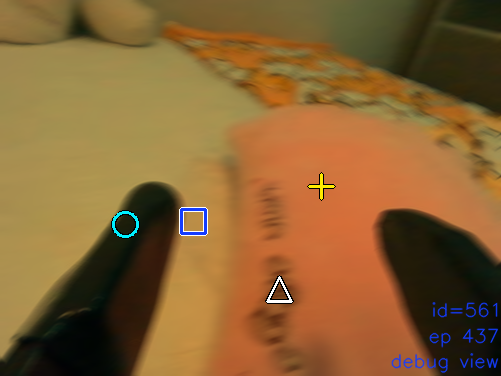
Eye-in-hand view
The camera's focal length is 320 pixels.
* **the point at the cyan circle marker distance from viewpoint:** 76 mm
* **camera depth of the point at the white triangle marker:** 182 mm
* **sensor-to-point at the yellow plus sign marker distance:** 230 mm
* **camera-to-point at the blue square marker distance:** 373 mm
